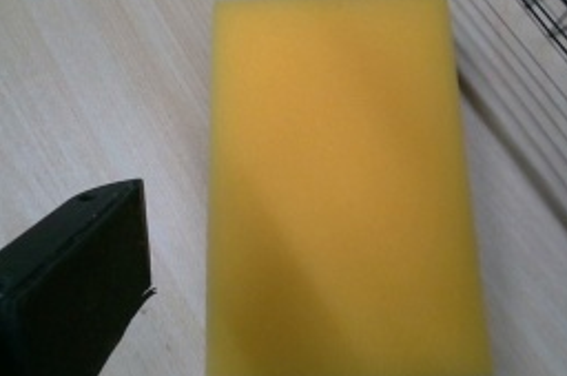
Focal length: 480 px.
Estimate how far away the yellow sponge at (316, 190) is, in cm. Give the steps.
Real size ≈ 6.7 cm
Opposite edges: (210, 196), (465, 184)
Apparent size = √((465 - 210)² + (196 - 184)²) = 255 px
Depth = focal length · real size / apparent size = 480 · 6.7 / 255 = 12.6 cm
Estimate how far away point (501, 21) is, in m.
0.168
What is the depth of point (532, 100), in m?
0.161
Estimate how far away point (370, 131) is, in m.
0.130
